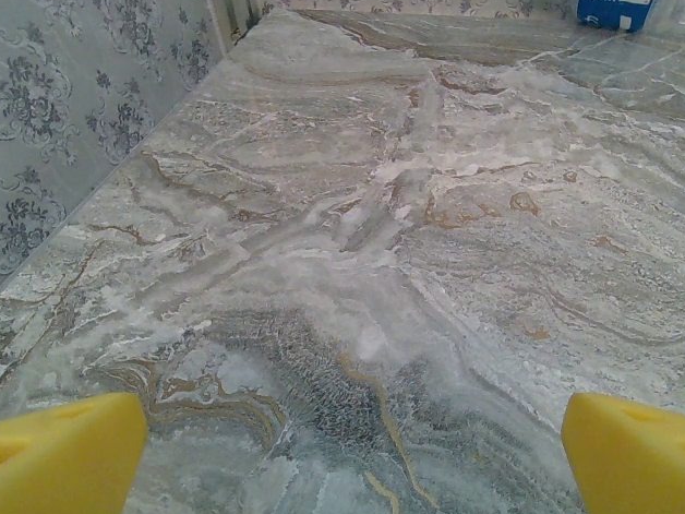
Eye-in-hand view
> The point at column 425, row 411 is how far from the camera? A rough figure will do. Say it as you would aloud.
one hundred fifty-three millimetres
> For the point at column 471, row 235 and the point at column 427, row 57, which is farther from the camera?
the point at column 427, row 57
> How far are the point at column 427, row 57 and the point at column 43, row 61 from each other? A rough figure will do. Say it as you would aloud.
two hundred sixty-two millimetres
